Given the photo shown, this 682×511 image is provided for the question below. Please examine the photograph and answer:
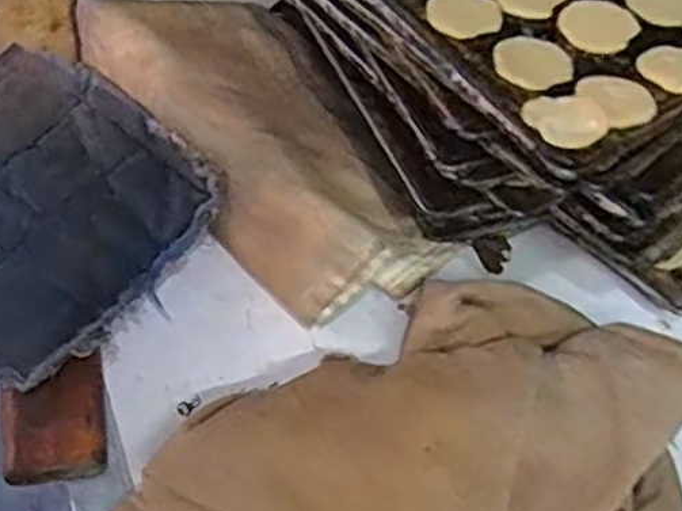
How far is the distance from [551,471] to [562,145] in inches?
5.37

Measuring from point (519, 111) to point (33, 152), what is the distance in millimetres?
264

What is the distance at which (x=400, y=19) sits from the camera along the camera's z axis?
1.255ft

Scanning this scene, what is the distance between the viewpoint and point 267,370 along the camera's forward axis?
1.364ft

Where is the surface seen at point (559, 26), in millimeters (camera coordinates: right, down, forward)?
(99, -104, 392)

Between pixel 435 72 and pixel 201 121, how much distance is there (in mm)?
134

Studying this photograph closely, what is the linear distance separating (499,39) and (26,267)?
9.93 inches

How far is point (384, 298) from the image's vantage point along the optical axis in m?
0.448

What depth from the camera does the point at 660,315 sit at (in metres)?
0.444

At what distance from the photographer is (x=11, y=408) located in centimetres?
36.6

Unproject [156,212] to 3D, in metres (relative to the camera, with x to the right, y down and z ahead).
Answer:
(-0.101, -0.024, 0.441)

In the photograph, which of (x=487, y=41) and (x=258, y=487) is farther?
(x=487, y=41)

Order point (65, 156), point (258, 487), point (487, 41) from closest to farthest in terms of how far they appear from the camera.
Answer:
point (258, 487)
point (487, 41)
point (65, 156)

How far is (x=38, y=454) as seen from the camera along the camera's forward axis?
35.7 cm

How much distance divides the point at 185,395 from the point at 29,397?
0.077 metres

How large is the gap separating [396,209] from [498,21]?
4.55 inches

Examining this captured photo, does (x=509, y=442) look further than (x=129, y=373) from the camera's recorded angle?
No

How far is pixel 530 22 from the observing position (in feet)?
1.289

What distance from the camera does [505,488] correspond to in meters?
0.348

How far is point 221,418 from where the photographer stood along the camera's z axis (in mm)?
363

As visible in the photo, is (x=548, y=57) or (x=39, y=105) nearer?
(x=548, y=57)

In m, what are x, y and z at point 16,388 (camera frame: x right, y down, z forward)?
(-0.151, 0.062, 0.367)

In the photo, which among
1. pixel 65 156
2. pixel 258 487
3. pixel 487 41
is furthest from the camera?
pixel 65 156
